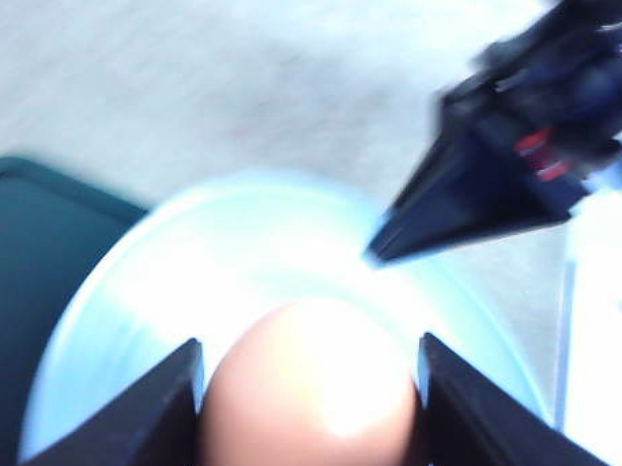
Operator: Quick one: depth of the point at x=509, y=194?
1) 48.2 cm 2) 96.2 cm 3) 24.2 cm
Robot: 3
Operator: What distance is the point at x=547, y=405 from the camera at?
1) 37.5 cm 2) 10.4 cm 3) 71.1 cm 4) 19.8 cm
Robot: 1
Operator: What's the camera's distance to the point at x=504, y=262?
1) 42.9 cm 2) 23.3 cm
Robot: 1
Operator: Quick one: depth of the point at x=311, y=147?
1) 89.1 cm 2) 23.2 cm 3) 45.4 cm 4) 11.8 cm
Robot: 3
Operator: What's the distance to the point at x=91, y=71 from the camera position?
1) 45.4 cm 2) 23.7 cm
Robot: 1
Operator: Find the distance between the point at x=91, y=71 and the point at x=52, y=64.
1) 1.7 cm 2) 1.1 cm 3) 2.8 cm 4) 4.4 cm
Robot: 3
